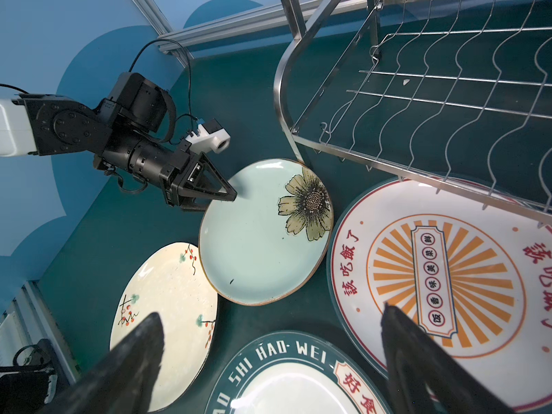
Question: Tell me which of the surface at x=253, y=366 and the surface at x=65, y=185 is more distant from the lens. Use a full sentence.
Answer: Between the surface at x=253, y=366 and the surface at x=65, y=185, the more distant from the lens is the surface at x=65, y=185.

Question: Work out how far the green plate at x=255, y=247 is from the surface at x=77, y=133. Use cm. Use a full sentence.
Answer: The straight-line distance between the green plate at x=255, y=247 and the surface at x=77, y=133 is 25.6 cm.

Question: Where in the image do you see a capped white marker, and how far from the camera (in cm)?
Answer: I can't spot any capped white marker.

Question: between the surface at x=101, y=255 and the surface at x=199, y=332 which is further from camera
Use a full sentence.
Answer: For the surface at x=101, y=255 versus the surface at x=199, y=332, the deeper object is the surface at x=101, y=255.

Question: Is the surface at x=104, y=111 or is the sunburst plate at x=452, y=279 the farther one from the camera? Use a full sentence.
Answer: Between the sunburst plate at x=452, y=279 and the surface at x=104, y=111, the one that lies farther from the camera is the surface at x=104, y=111.

